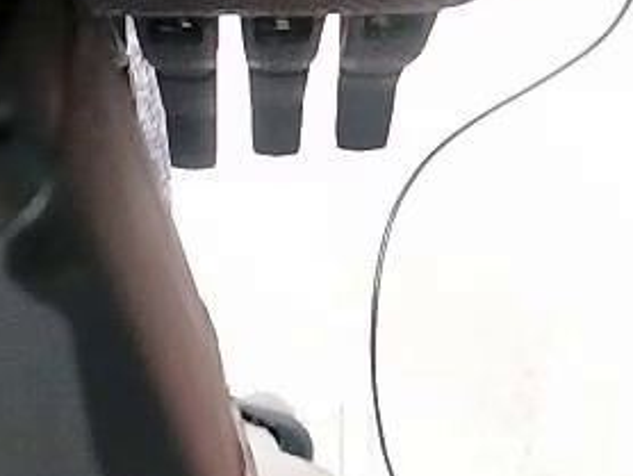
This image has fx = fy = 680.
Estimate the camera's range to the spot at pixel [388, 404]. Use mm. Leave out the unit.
648

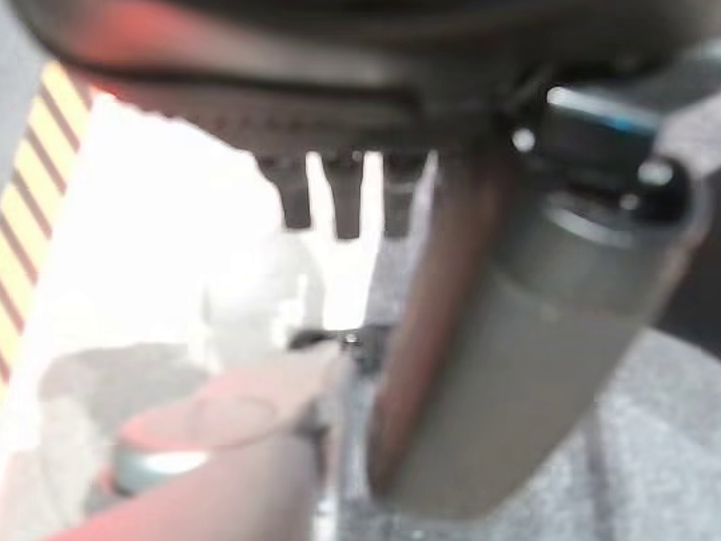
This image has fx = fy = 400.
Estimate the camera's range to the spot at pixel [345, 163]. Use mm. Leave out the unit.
120

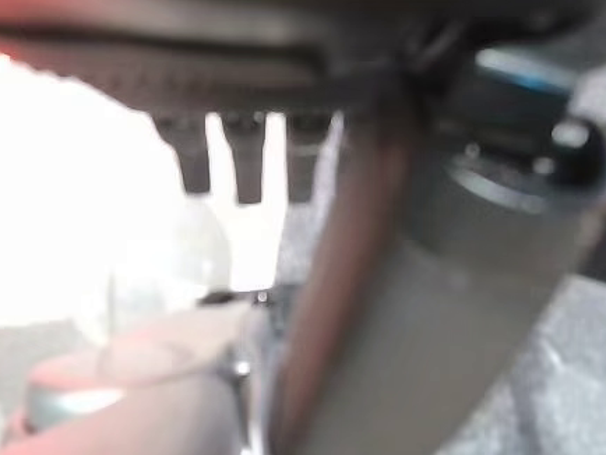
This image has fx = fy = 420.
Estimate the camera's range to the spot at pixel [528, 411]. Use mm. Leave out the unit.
508

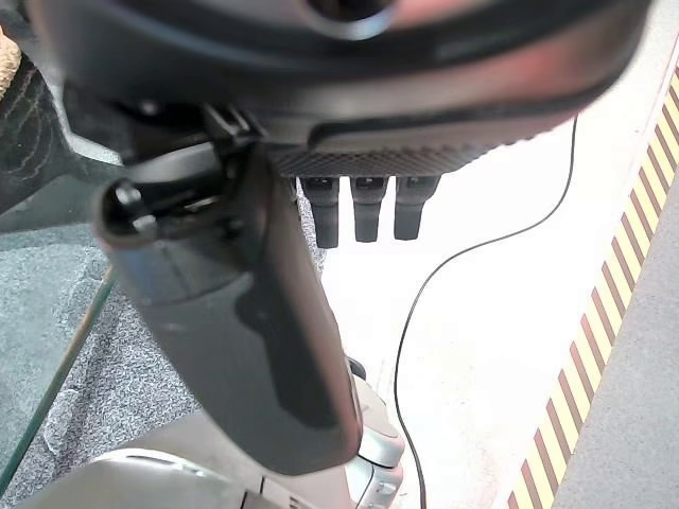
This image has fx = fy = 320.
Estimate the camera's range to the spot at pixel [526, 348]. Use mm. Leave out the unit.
643

